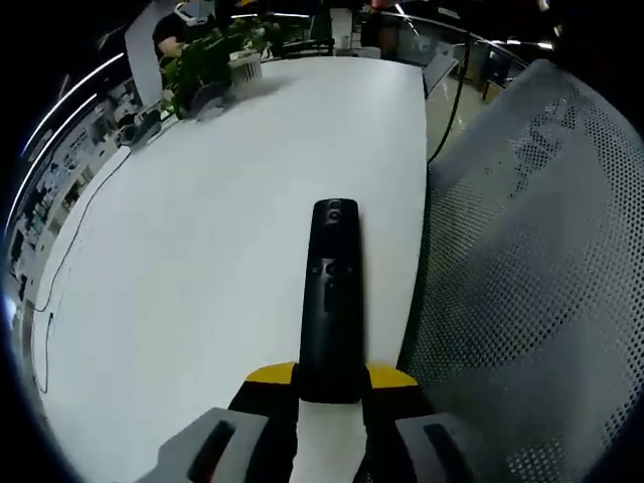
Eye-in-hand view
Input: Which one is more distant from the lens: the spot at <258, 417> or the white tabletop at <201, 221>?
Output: The white tabletop at <201, 221>
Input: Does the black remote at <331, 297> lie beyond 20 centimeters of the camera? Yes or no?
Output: No
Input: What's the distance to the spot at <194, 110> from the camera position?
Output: 32.2 centimeters
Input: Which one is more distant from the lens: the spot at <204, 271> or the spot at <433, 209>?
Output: The spot at <433, 209>
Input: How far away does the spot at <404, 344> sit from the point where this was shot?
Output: 13.7 centimeters
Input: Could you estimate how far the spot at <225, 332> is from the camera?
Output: 13.5 centimeters
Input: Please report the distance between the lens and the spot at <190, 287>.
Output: 15.2 centimeters
